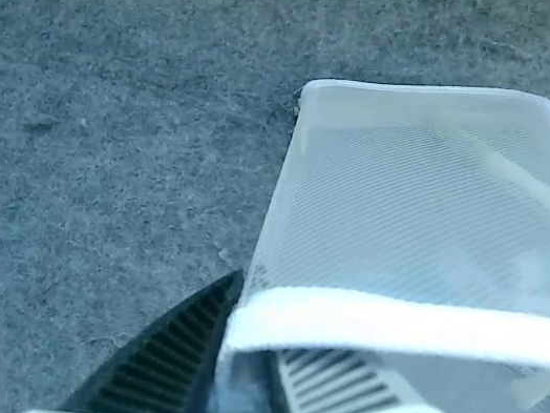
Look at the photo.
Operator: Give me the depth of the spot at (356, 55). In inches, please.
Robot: 11.2 in
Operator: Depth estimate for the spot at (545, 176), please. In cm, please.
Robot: 26.2 cm
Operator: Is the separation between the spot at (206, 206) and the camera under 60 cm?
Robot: yes
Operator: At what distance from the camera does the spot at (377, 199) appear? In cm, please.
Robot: 25.9 cm
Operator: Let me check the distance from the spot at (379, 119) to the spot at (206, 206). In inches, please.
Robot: 4.4 in
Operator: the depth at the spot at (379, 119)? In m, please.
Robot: 0.270 m
